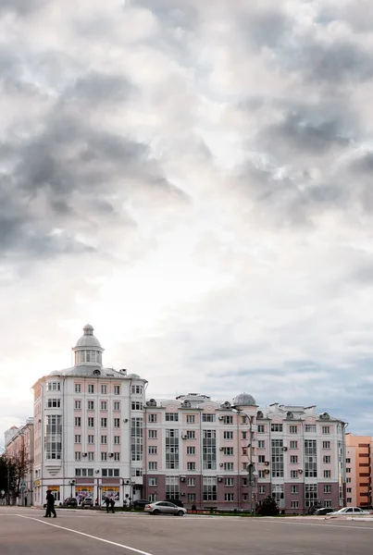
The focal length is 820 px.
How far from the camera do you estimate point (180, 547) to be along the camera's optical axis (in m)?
22.8

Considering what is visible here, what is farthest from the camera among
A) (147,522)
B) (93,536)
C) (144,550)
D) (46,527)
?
(147,522)

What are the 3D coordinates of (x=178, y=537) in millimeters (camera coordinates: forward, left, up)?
(27562, 281, -8780)

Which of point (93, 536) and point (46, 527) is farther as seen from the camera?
point (46, 527)

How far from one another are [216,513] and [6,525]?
42844 mm

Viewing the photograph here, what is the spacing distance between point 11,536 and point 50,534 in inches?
61.9

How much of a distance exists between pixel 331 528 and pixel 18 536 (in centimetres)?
1301

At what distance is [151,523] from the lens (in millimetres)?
40938

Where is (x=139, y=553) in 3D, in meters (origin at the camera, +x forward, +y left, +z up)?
(20.08, 1.16, -6.78)

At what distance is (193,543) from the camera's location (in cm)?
2458

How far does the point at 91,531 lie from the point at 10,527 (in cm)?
583

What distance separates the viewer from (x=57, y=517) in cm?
5012

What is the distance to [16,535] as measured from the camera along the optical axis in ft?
98.4

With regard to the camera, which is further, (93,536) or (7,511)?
(7,511)

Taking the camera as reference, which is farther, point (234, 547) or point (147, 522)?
point (147, 522)

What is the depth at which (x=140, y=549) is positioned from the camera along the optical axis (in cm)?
2158

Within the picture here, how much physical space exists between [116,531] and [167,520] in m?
15.5

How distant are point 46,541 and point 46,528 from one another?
9015mm

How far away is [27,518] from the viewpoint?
160ft

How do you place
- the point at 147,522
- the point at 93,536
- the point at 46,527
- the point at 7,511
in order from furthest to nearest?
the point at 7,511 > the point at 147,522 > the point at 46,527 > the point at 93,536

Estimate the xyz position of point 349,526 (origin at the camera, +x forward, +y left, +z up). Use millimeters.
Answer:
(36062, -7183, -10998)

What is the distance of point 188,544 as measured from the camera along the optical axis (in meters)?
24.1

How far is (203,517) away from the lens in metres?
57.8
